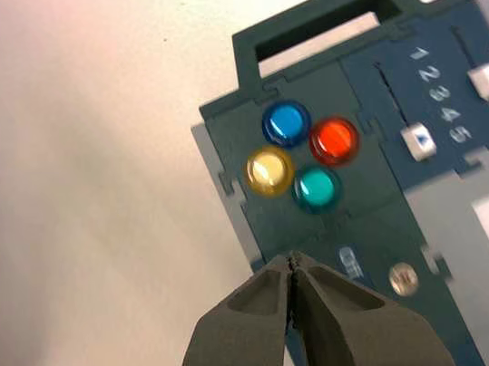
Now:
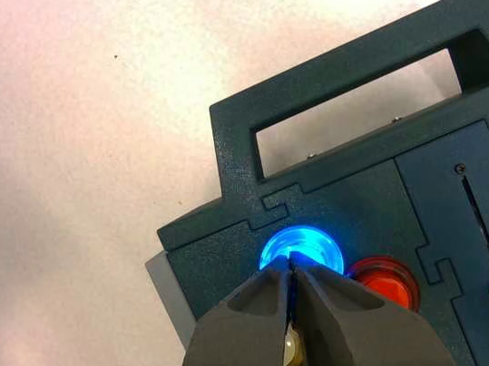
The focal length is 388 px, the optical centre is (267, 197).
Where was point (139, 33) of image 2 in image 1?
[181, 25]
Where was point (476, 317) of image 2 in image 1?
[395, 152]
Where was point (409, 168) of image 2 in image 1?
[348, 65]
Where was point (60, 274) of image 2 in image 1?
[118, 188]
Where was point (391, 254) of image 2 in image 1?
[340, 115]
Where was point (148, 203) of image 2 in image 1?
[184, 135]
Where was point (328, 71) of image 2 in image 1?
[299, 14]
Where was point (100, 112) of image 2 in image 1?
[153, 75]
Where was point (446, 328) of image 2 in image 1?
[377, 160]
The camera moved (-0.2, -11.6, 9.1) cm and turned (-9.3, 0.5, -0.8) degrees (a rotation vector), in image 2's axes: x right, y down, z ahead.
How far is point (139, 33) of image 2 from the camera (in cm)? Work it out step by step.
Same point in image 1: (181, 25)
Lens distortion: small
With the camera's turn undone = (181, 25) rotated by (9.3, -0.5, 0.8) degrees = (172, -59)
Disparity in y = -59 - 33 = -92 px
Pixels from centre = -59 - 197 = -256 px
Depth = (focal length * move down - pixels from centre * move ahead) / disparity = (388 * (-11.6) - (-256) * 9.1) / (-92) = (-4500.8 - (-2329.6)) / (-92) = -2171.2 / (-92) = 23.6 cm
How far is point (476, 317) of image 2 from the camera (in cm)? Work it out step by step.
Same point in image 1: (395, 152)
Lens distortion: small
With the camera's turn undone = (395, 152) rotated by (9.3, -0.5, 0.8) degrees = (396, 88)
Disparity in y = 88 - 317 = -229 px
Pixels from centre = 88 - 197 = -109 px
Depth = (focal length * move down - pixels from centre * move ahead) / disparity = (388 * (-11.6) - (-109) * 9.1) / (-229) = (-4500.8 - (-991.9)) / (-229) = -3508.9 / (-229) = 15.3 cm
